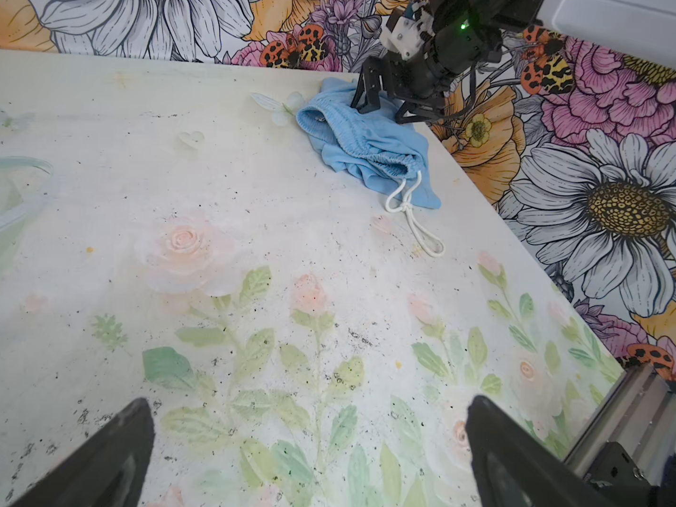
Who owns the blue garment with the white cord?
Can't tell from the photo
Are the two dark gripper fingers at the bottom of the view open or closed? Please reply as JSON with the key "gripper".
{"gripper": "open"}
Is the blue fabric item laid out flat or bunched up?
Bunched up
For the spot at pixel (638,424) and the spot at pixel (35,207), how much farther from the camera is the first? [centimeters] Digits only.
19.6
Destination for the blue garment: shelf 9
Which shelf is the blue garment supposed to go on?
The blue garment should go on shelf 9.
